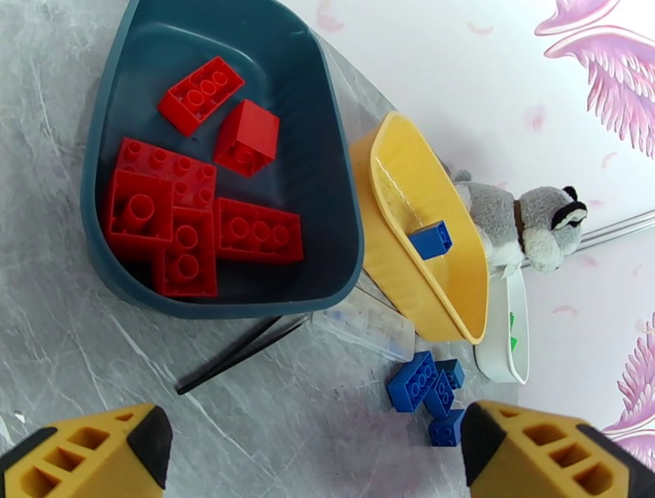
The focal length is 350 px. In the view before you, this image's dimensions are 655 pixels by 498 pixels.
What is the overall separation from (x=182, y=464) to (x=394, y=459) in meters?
0.213

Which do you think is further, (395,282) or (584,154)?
(584,154)

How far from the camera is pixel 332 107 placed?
0.233 metres

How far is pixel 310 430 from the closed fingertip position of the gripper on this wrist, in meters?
0.157

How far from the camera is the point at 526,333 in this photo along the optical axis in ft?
1.794

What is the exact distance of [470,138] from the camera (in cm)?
52.3

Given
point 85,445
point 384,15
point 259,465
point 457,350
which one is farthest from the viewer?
point 457,350

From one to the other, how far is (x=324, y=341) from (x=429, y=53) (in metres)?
0.401

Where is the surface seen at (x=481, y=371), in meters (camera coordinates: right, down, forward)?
(0.257, 0.179, 0.473)

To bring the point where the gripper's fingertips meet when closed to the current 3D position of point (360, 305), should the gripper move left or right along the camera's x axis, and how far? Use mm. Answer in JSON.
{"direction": "right", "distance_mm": 31}

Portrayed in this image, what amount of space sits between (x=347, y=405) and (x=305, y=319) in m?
0.081

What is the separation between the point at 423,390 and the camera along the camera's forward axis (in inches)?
12.26

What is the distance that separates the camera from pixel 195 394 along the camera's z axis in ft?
0.576

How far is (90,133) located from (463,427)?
16.8 centimetres

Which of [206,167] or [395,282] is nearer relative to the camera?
[206,167]

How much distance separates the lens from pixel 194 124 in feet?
0.639

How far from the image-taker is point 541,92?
402 mm

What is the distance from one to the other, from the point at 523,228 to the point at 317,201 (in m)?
0.317

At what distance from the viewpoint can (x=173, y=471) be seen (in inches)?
5.86

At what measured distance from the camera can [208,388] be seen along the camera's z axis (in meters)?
0.182

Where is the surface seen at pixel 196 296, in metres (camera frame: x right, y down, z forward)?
(-0.063, 0.020, 0.169)

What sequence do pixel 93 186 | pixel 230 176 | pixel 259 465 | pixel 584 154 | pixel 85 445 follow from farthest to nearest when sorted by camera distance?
pixel 584 154 → pixel 230 176 → pixel 259 465 → pixel 93 186 → pixel 85 445

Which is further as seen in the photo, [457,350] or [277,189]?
[457,350]

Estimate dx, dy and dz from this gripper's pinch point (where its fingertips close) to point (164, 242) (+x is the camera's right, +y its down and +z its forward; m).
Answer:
(-0.072, -0.055, 0.053)

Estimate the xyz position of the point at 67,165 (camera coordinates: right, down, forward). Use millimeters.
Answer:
(-141, -51, 148)

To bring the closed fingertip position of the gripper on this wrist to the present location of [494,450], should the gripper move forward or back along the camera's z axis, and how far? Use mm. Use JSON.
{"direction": "back", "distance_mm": 21}

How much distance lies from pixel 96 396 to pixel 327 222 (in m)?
0.177
